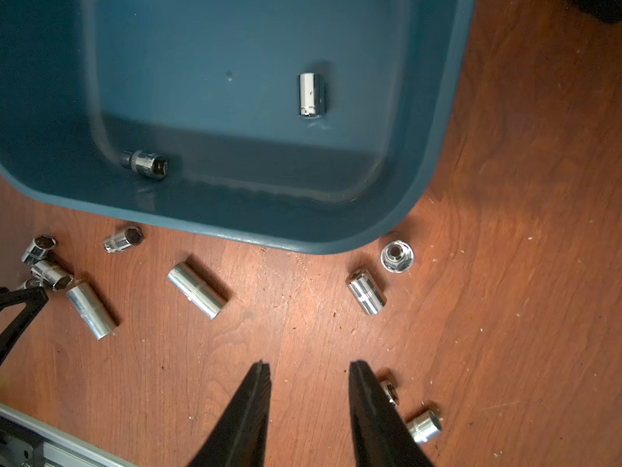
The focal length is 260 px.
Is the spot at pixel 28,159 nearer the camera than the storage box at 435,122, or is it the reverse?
The storage box at 435,122.

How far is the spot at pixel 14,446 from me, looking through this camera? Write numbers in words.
Thirty centimetres.

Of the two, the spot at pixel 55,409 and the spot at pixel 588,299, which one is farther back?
The spot at pixel 55,409.

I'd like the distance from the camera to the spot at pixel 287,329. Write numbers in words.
Twenty-one centimetres.

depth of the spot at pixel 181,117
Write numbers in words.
Eighteen centimetres.

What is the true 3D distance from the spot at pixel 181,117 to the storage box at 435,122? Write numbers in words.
Sixteen centimetres.

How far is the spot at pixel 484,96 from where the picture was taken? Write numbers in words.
Fifteen centimetres.

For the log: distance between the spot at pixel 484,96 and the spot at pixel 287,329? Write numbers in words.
Nineteen centimetres.

